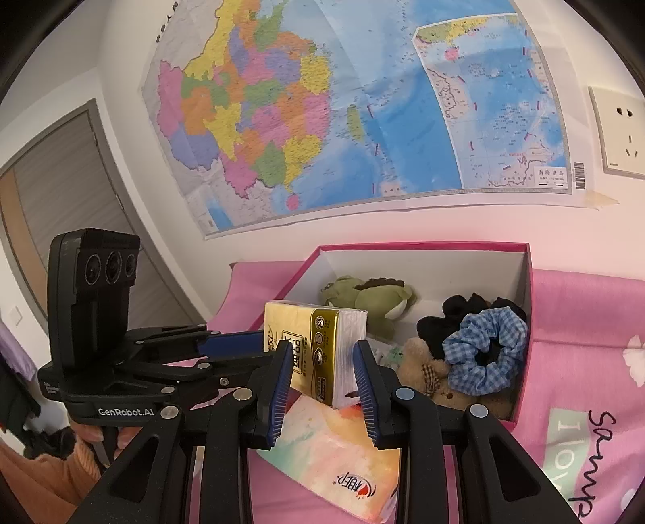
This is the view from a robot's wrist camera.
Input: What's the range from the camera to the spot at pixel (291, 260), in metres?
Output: About 0.52 metres from the camera.
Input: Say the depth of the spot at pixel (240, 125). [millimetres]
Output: The camera is 356 millimetres from the spot at pixel (240, 125).
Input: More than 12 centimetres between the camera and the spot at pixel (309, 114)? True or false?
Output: True.
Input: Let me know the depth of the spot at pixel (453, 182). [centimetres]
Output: It's 23 centimetres away.
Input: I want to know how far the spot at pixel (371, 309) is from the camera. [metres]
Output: Somewhere near 0.28 metres.
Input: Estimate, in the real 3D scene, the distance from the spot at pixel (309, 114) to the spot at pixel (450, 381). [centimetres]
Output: Straight line: 34 centimetres.
